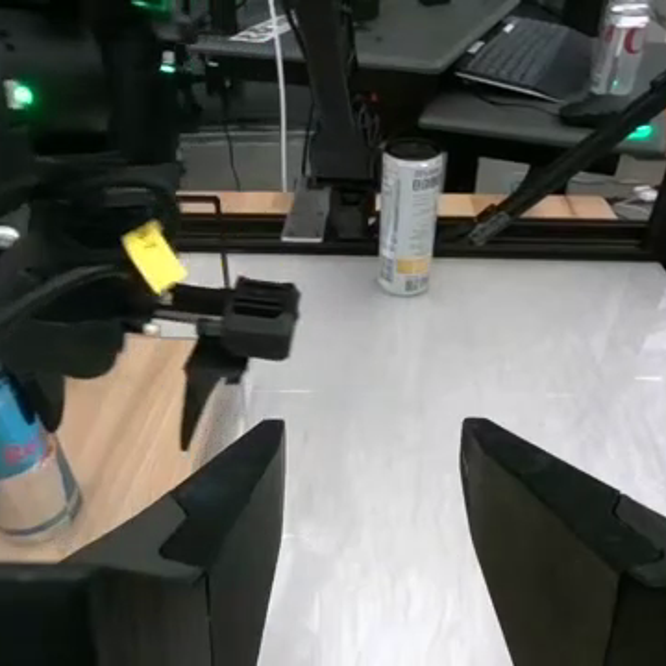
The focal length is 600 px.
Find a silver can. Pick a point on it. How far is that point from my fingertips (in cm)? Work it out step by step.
Where the fingertips would meet: pixel (369, 443), depth ≈ 11.0 cm
Silver can: pixel (624, 76), depth ≈ 90.6 cm
Forward = object depth - fingertip depth = 90.6 - 11.0 = 79.6 cm
Right of the fingertips ≈ 46.4 cm
Down from the fingertips ≈ -41.9 cm
Straight-line distance = √(forward² + right² + down²) = √(79.6² + 46.4² + (-41.9)²) = 101.2 cm
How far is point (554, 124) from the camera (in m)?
0.854
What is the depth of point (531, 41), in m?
1.083
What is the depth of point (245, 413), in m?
0.508
